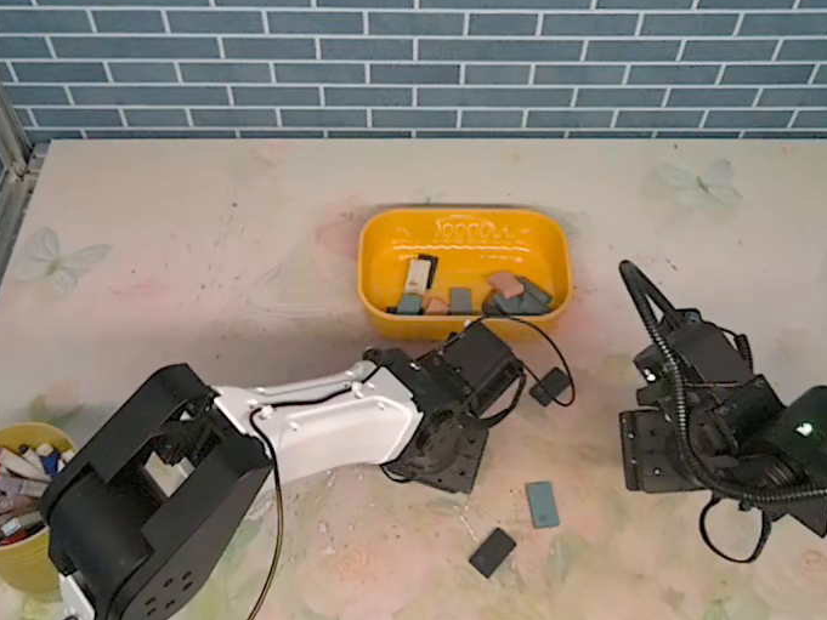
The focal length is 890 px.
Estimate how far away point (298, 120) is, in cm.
123.7
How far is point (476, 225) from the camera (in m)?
1.105
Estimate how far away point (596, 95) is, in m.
1.202
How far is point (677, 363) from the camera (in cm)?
62.3
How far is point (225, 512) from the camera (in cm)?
48.7
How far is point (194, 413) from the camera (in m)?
0.537
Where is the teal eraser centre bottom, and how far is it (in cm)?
(544, 513), 90.1 cm
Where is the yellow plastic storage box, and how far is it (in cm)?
(473, 244), 112.4 cm
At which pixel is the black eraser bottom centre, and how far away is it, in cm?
(497, 547), 88.3 cm
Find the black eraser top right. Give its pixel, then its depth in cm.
(555, 381), 99.3 cm
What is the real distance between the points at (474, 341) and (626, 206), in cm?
49.8
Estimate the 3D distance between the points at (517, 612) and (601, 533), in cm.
11.9
